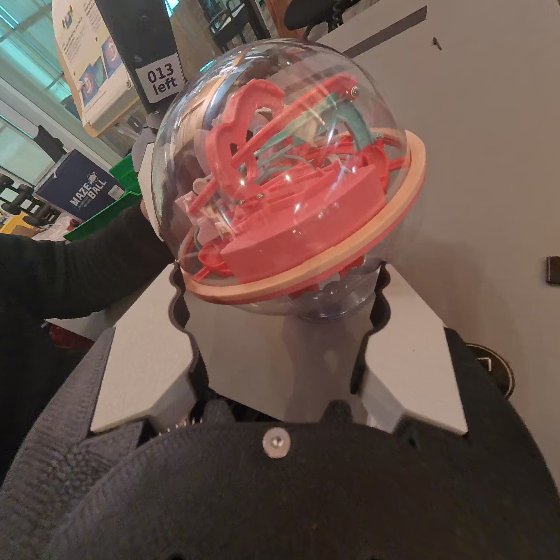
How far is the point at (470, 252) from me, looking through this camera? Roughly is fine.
17 centimeters
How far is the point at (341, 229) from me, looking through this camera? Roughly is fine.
9 centimeters
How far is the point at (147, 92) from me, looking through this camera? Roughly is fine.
21 centimeters
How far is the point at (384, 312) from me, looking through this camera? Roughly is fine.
9 centimeters
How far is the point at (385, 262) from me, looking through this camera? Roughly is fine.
13 centimeters
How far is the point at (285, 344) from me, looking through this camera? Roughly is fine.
21 centimeters
